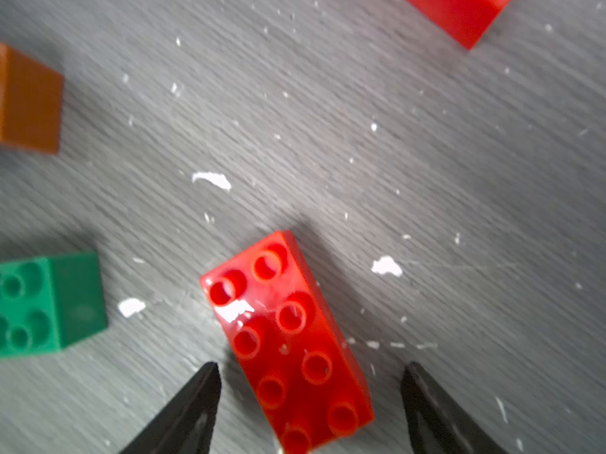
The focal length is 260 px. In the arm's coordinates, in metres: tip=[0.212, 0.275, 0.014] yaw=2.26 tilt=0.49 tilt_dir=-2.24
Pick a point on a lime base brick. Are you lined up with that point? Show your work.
Lime base brick: pixel (34, 303)
Going straight down, the gripper lands at: (317, 373)
Offset right in the image ≈ -0.096 m
Offset up in the image ≈ 0.026 m
Image right, in the arm's axes = (cos(yaw), sin(yaw)) = (cos(2.26), sin(2.26)) = (-0.636, 0.772)
Image up, in the arm's axes = (-sin(yaw), cos(yaw)) = (-0.772, -0.636)
Move = offset right · image right + offset up · image up = -0.096 · (-0.636, 0.772) + 0.026 · (-0.772, -0.636) = (0.041, -0.091) m
Goal = tip + move = (0.212, 0.275) + (0.041, -0.091) = (0.253, 0.184) m
Length of the move = √(0.041² + (-0.091)²) = 0.100 m
Lined up (within 0.02 m)? 0.100 ≥ 0.02, so no
